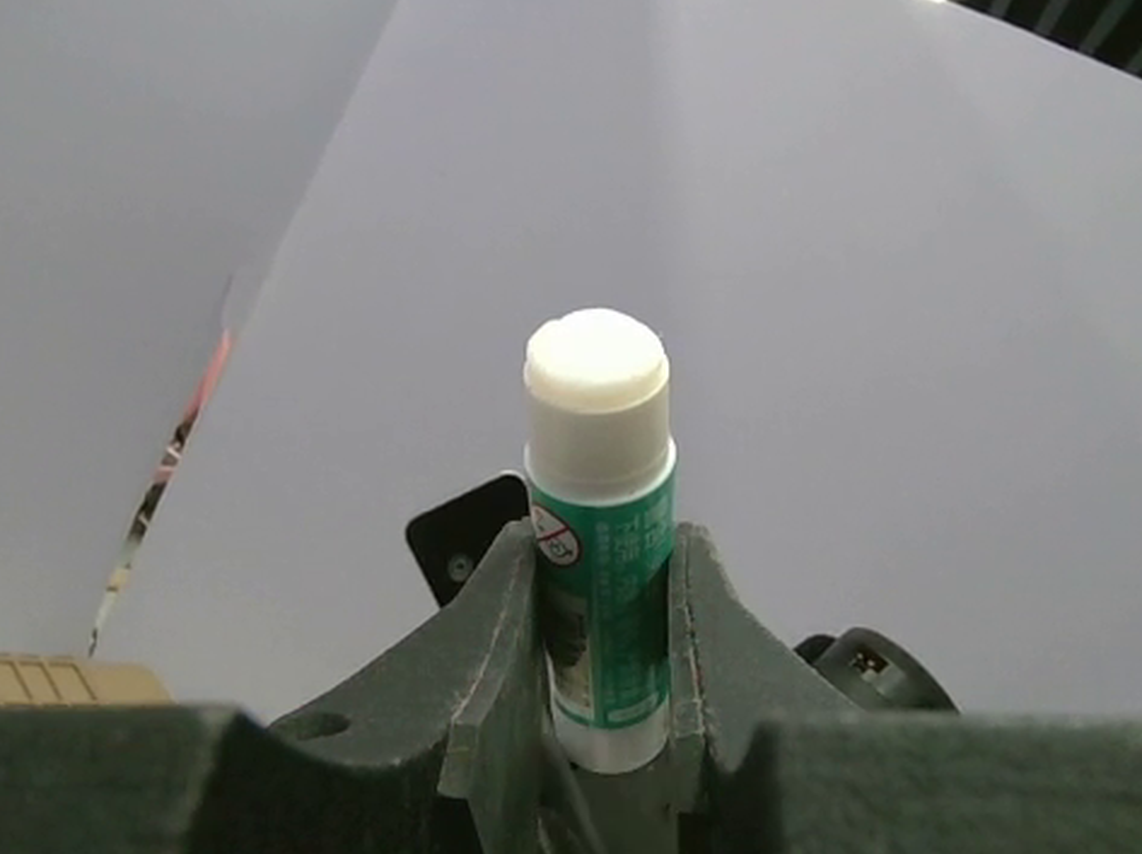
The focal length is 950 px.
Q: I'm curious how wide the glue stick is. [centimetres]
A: 1.8 cm.
